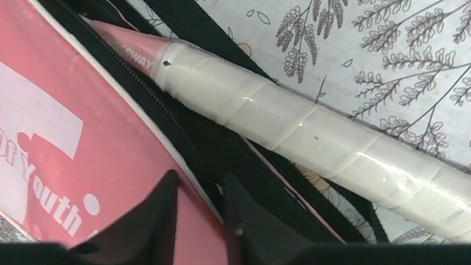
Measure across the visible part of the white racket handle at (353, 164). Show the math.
Physical size ~ 2.5 cm
Opposite edges: (343, 186), (371, 130)
Size in pixels = sqrt((371 - 343)**2 + (186 - 130)**2) = 63 px
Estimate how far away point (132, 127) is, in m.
0.156
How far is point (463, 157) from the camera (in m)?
0.151
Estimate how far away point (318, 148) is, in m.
0.142
